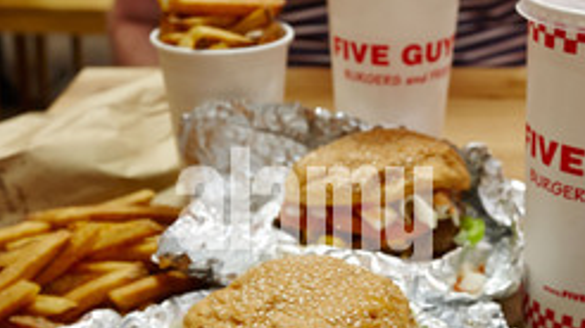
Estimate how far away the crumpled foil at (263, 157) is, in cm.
49.2
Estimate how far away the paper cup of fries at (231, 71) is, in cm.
53.0
